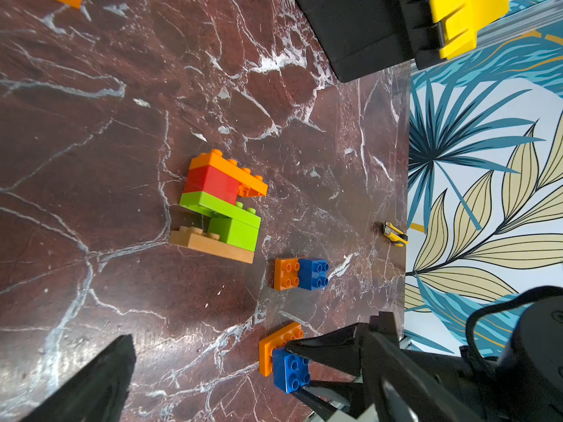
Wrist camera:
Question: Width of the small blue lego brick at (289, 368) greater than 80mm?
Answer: no

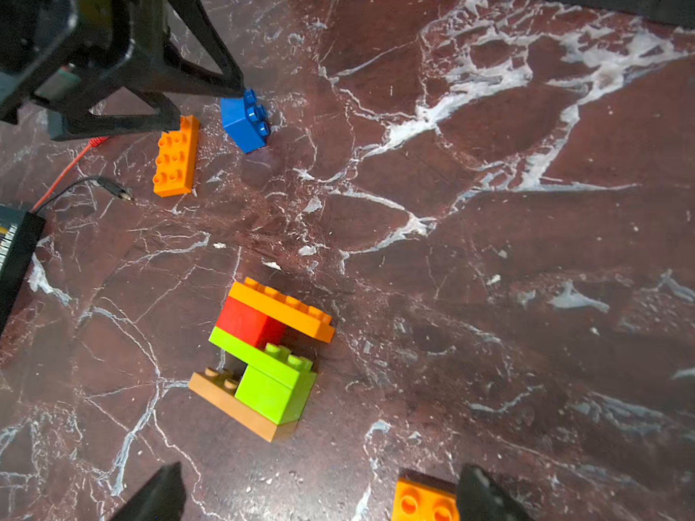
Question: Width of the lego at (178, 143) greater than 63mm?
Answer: no

